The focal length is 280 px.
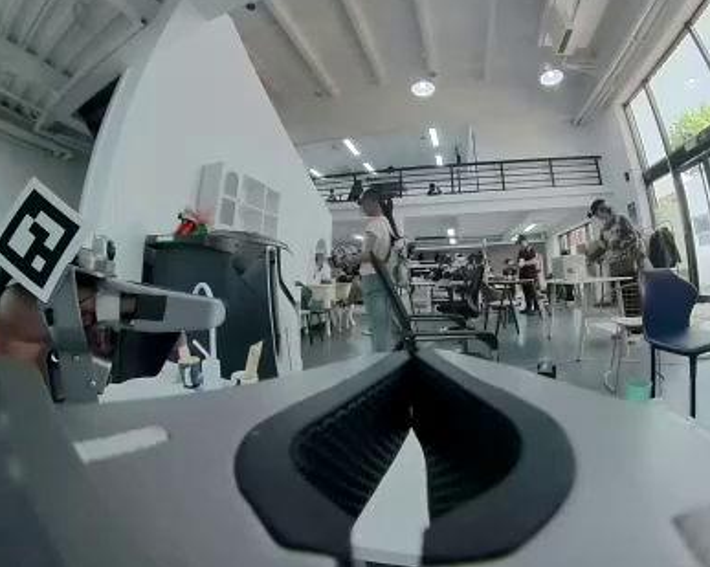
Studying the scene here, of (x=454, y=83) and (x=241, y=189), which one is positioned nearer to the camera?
(x=241, y=189)

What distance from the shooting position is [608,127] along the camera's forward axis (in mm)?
3646

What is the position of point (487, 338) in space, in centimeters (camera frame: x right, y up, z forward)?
(48.9, -22.8, 99.5)

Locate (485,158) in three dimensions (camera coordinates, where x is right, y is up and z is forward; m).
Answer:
(2.937, 2.794, 5.395)

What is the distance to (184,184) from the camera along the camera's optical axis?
7.463 ft

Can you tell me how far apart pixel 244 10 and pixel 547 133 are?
6993 mm

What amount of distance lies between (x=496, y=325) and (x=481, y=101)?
16.897 ft

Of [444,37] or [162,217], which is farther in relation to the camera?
[444,37]

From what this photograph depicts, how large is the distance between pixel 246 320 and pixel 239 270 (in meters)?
0.223

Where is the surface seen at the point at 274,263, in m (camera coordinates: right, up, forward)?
(-0.417, 0.095, 1.456)

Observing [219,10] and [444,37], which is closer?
[219,10]

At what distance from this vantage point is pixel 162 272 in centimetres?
123.7

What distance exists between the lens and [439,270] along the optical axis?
5.660 metres

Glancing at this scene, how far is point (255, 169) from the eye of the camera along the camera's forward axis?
3092 mm

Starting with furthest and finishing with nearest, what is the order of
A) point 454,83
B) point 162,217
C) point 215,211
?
point 454,83, point 215,211, point 162,217

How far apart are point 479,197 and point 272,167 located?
4199 mm

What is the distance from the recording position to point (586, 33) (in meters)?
2.439

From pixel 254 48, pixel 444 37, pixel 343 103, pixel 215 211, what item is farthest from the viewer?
pixel 343 103

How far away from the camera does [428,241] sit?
20.372 ft

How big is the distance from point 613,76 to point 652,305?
5103 mm

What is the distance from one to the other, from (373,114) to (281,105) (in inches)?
99.13

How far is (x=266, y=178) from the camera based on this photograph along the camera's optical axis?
3272mm

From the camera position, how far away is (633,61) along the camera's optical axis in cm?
220.4
